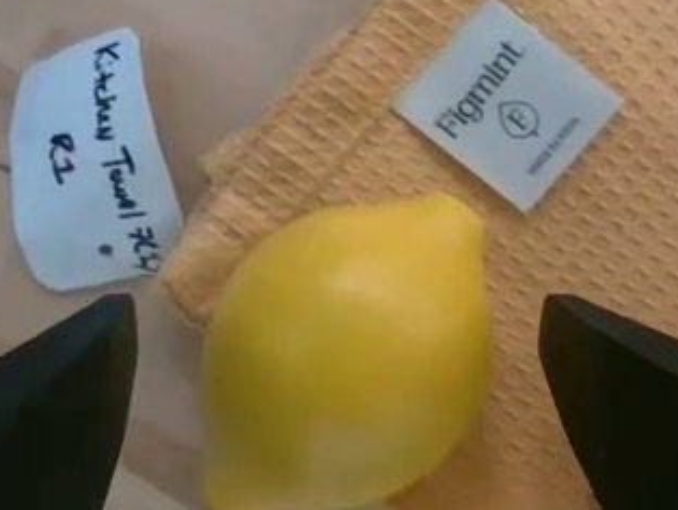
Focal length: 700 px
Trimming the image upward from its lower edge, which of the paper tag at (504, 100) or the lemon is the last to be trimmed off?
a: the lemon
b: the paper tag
b
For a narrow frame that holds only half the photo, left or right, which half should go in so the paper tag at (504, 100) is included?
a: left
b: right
b
